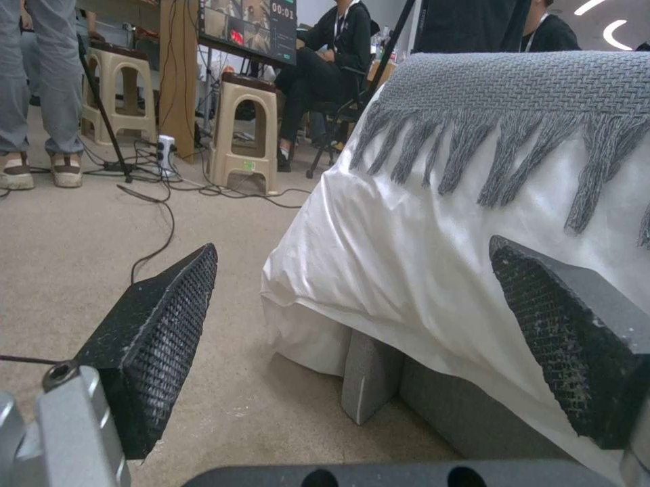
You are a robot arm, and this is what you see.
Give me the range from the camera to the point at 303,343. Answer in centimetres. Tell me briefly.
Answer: The depth of the point at 303,343 is 74.1 cm.
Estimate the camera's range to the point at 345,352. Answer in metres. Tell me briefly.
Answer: The range from the camera to the point at 345,352 is 0.766 m.
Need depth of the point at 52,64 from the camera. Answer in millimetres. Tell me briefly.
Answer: The camera is separated from the point at 52,64 by 1366 mm.
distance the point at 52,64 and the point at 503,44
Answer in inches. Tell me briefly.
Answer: Measured in 3D, the distance from the point at 52,64 to the point at 503,44 is 73.0 in.
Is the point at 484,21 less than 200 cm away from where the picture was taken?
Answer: Yes.
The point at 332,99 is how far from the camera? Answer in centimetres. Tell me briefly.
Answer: Along the camera's viewing axis, the point at 332,99 is 309.6 cm out.
